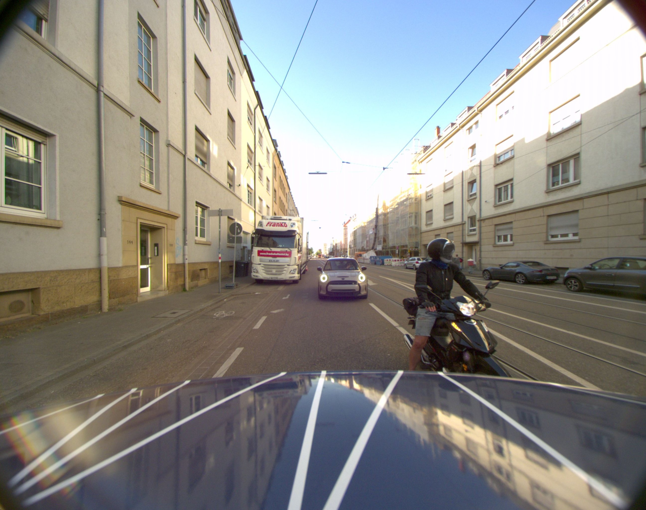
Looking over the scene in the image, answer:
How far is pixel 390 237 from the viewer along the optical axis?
3847 cm

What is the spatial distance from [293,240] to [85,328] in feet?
26.5

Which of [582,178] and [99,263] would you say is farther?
[582,178]

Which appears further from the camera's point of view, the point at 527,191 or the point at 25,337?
the point at 527,191

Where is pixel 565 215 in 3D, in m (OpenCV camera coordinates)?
(14.35, -2.51, 13.47)

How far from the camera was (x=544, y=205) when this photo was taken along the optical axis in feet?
47.2

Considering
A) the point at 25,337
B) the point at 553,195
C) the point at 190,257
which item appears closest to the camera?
the point at 25,337

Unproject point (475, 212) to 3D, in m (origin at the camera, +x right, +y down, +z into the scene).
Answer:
(13.88, -4.12, 20.89)

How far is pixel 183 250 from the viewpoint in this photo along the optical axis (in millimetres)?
8959

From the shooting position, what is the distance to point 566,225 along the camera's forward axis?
1341 cm

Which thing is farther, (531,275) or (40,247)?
(531,275)

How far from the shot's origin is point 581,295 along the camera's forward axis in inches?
368

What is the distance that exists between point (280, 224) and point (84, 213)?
733 centimetres

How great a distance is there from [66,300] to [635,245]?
2055cm

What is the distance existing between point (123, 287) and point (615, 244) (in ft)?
66.9

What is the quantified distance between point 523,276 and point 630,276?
13.8 feet

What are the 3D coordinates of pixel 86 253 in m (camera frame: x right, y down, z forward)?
(-5.49, -0.09, 5.25)

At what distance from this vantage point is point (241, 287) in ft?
36.7

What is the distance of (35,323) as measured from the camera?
168 inches

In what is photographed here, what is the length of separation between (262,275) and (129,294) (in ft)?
18.2

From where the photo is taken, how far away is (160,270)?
25.7ft

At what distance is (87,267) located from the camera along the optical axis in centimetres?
527

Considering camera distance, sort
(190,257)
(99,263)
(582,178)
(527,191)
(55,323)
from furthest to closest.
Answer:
(527,191) → (582,178) → (190,257) → (99,263) → (55,323)
